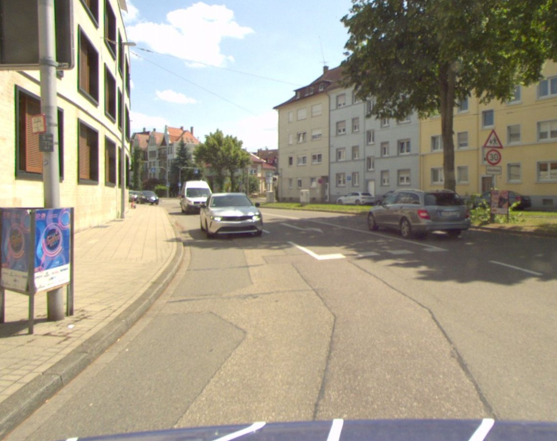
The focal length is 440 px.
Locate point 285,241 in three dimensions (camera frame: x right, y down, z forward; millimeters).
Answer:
(356, 631, 14263)

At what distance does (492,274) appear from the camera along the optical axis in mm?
7624

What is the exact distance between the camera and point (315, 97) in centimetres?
5543

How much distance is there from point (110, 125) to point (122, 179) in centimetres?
606

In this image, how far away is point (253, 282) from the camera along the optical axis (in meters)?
8.33

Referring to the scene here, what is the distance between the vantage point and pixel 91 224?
1722 cm

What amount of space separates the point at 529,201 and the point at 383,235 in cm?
1882

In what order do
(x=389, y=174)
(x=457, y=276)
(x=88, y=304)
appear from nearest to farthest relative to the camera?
(x=88, y=304), (x=457, y=276), (x=389, y=174)

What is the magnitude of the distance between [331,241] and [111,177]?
512 inches

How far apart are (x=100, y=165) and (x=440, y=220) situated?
44.7ft

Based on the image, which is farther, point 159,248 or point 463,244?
point 159,248

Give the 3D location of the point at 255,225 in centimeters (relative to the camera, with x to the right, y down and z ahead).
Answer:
(-58, 15, 1441)

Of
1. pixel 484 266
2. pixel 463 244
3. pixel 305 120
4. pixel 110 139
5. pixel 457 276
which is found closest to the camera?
pixel 457 276

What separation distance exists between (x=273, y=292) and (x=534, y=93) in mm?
31307

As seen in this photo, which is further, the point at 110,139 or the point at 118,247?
the point at 110,139

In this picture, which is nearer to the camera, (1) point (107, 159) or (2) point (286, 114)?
(1) point (107, 159)

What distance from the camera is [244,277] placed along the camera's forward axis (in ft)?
28.7

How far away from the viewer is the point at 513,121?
104 feet

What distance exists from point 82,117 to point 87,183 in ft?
9.91

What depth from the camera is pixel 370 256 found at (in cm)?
1016

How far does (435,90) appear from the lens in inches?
950

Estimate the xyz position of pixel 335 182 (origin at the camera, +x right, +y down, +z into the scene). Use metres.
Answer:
(7.15, -4.45, 51.64)

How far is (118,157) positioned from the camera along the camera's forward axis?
23.5 m
